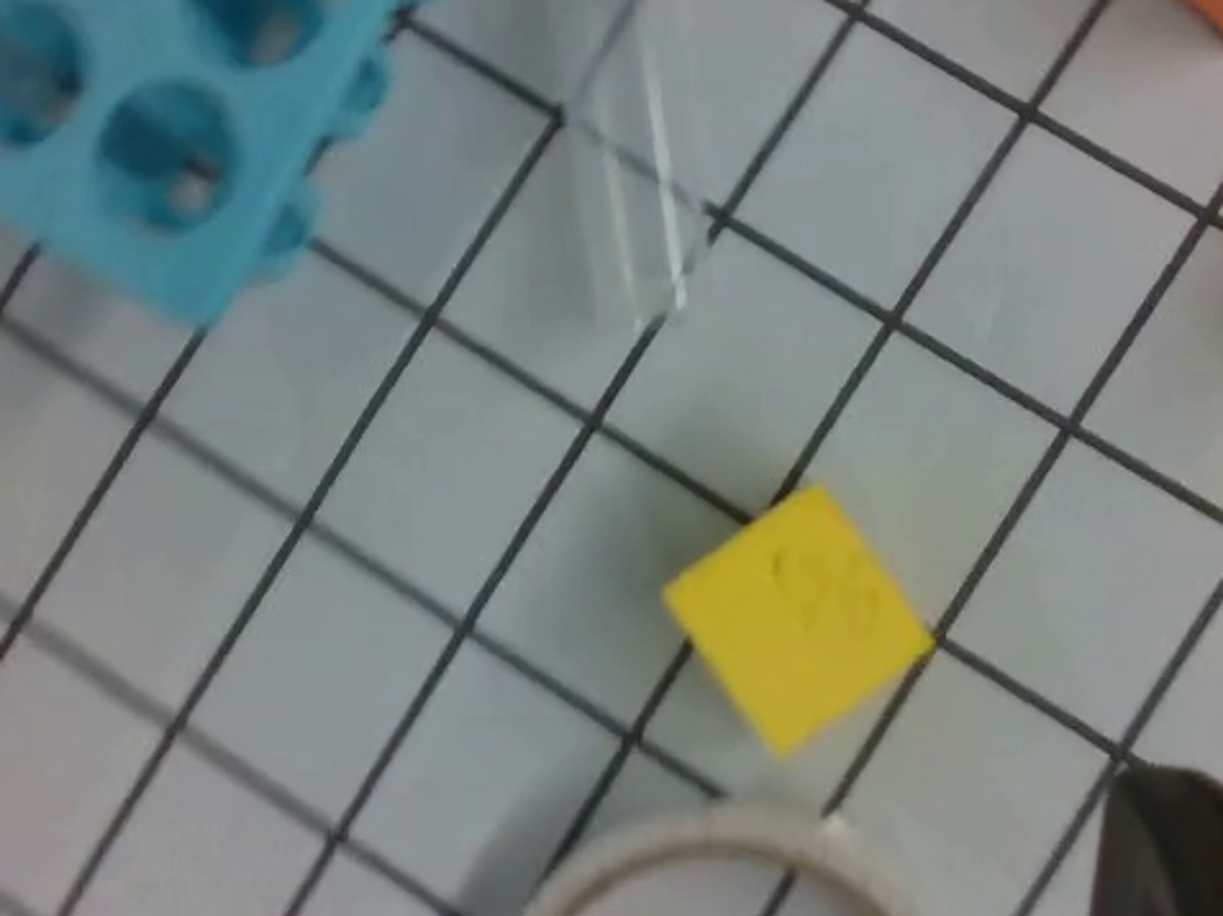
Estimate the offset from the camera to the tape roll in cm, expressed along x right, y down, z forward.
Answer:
(3.8, 7.0, 29.3)
